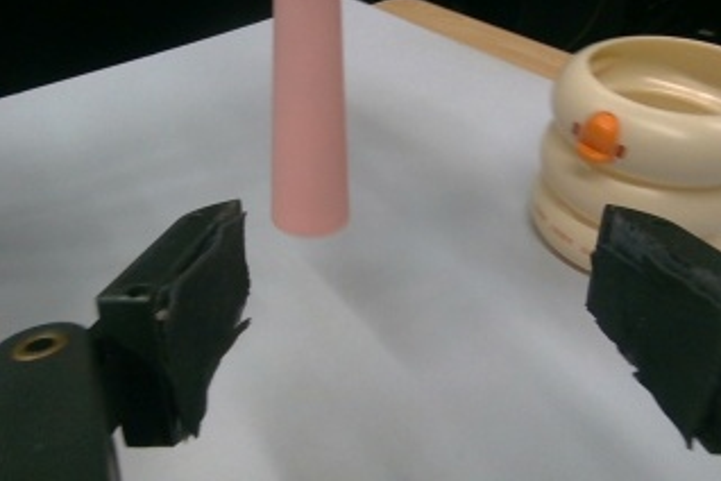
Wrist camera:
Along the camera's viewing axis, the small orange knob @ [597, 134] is 21 centimetres out.
